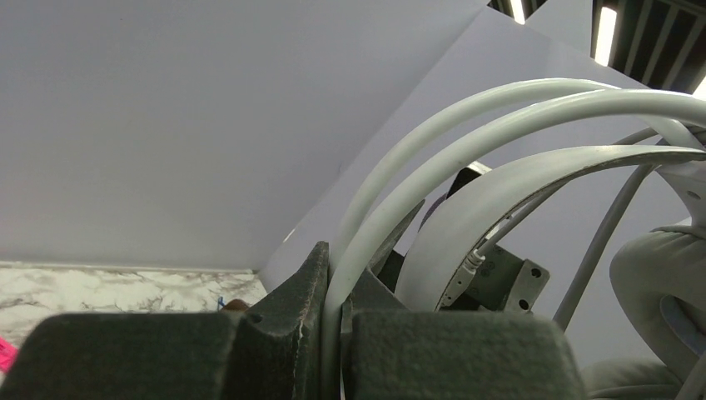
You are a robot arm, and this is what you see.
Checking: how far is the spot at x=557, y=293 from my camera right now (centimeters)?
Looks like 70.7 cm.

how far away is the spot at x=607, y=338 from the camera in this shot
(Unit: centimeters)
It's roughly 66.9 cm from the lens.

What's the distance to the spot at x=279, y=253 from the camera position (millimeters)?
1071 mm from the camera.

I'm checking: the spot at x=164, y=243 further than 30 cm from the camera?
Yep.

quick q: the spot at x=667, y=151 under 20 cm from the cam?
Yep.

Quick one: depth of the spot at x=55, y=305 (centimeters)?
Estimated at 60.4 cm.

